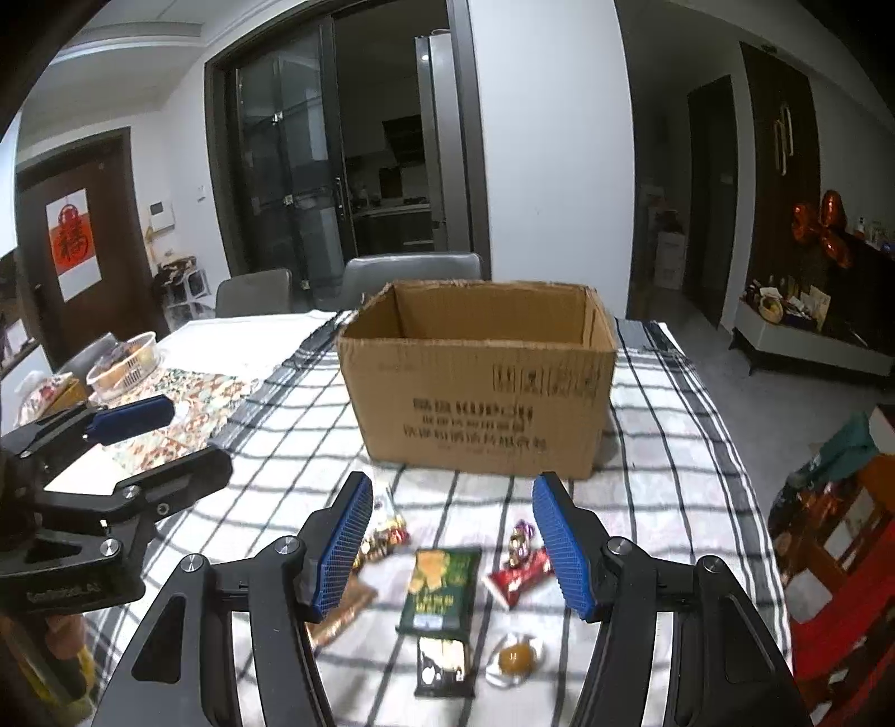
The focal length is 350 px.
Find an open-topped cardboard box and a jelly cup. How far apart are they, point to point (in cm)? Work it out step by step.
Open-topped cardboard box: pixel (481, 392), depth ≈ 27.6 cm
Jelly cup: pixel (515, 660), depth ≈ 17.5 cm
Difference across the image ≈ 18.1 cm
Depth difference = 27.6 - 17.5 = 10.1 cm
Distance = √(difference across the image² + depth difference²) = √(18.1² + 10.1²) = 20.7 cm
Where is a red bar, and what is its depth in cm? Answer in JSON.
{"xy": [521, 579], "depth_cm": 22.7}
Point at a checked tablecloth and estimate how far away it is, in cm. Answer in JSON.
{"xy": [660, 476], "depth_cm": 30.6}
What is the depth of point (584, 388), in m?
0.253
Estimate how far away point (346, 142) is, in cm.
300.7
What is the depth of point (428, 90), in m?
1.195
